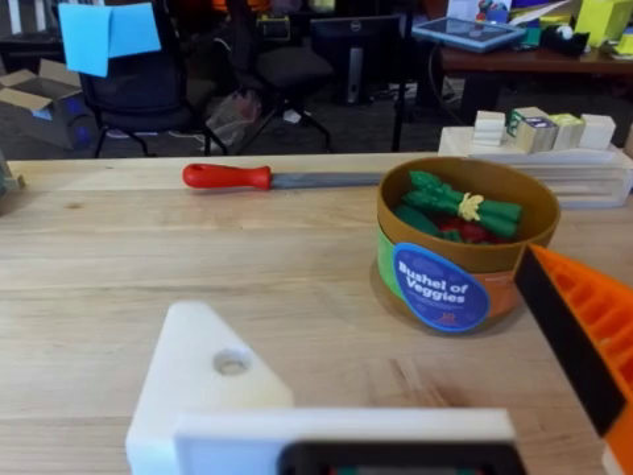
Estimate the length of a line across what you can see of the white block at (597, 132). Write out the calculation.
Actual size ≈ 3.6 cm
Edges: (596, 149), (599, 116)
Size in pixels = √((599 − 596)² + (149 − 116)²) = 33 px
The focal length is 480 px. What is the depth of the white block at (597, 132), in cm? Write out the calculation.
Depth = focal length × actual size ÷ size in pixels = 480 × 3.6 ÷ 33 = 52.4 cm
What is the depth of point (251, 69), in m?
2.342
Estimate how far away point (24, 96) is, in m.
2.703
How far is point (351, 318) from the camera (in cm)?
40.9
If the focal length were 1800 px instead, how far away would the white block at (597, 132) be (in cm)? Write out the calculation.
Depth = focal length × actual size ÷ size in pixels = 1800 × 3.6 ÷ 33 = 196.4 cm
